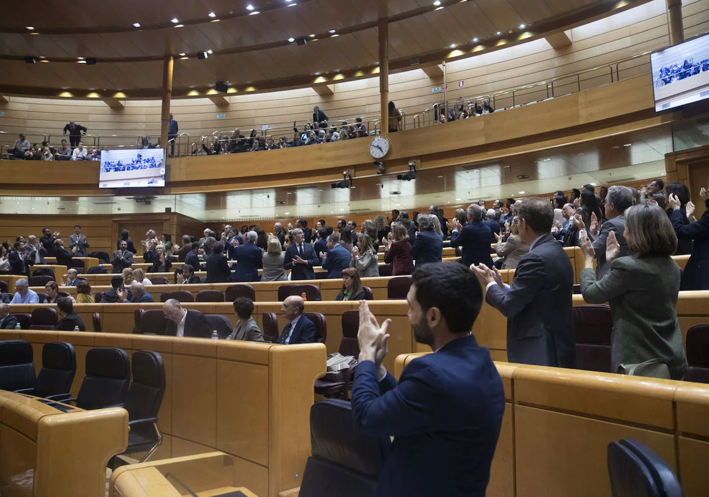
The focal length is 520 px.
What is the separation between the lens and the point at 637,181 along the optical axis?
1249cm

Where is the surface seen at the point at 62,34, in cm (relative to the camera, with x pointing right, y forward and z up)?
(-881, 1581, 645)

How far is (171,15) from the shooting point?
14725 millimetres

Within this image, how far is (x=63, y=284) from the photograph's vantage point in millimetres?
10944

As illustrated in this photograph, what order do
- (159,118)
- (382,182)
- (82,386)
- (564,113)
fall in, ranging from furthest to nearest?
(159,118), (382,182), (564,113), (82,386)

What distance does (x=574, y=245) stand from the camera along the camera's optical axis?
5.81 meters

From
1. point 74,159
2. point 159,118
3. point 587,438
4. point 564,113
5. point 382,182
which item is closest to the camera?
point 587,438

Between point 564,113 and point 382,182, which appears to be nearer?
point 564,113

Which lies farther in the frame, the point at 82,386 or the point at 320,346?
the point at 82,386

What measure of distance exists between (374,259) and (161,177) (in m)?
11.6

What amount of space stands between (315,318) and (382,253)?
240 inches

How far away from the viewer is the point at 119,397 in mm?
3738

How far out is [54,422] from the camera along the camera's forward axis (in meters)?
2.53

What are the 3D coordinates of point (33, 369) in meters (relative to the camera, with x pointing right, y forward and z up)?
(-2.97, 4.86, -1.12)

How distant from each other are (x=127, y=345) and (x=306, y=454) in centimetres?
222

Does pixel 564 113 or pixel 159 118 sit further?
pixel 159 118

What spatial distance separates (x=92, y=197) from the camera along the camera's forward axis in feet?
57.0

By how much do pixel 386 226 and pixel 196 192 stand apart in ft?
31.0

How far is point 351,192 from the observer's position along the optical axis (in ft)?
50.7

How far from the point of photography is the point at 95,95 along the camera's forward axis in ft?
62.0

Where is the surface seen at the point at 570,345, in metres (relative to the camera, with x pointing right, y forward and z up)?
(0.95, 2.28, -0.43)

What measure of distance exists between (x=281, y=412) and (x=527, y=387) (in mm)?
1452

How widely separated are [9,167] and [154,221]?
4.82 metres
